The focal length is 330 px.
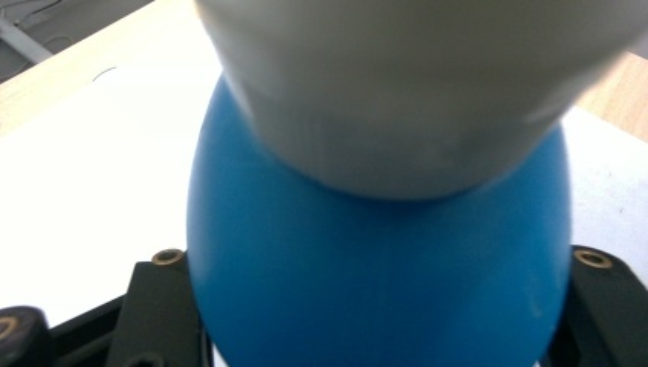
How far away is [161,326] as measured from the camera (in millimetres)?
61

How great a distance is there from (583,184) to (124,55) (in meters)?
0.407

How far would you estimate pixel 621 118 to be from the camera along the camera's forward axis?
9.85 inches

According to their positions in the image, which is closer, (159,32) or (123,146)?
(123,146)

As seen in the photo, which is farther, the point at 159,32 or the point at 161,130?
the point at 159,32

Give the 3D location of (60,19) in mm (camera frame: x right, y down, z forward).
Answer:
(-996, -622, 1243)

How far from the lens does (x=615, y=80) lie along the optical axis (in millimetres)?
267

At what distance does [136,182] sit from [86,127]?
7.3 cm

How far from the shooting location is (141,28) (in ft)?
1.128

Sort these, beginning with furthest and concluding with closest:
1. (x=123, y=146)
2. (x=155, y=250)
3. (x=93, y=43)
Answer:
(x=93, y=43), (x=123, y=146), (x=155, y=250)

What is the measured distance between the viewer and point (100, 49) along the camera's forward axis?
330 millimetres

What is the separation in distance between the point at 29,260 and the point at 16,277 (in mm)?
11

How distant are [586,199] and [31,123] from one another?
0.411 meters

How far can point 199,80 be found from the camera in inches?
10.91

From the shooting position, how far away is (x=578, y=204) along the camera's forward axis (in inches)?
8.56

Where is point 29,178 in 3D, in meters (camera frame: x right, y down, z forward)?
(-0.210, -0.004, 0.235)

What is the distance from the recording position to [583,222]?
8.33 inches

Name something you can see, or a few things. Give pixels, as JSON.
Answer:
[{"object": "white cap", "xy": [413, 84]}]
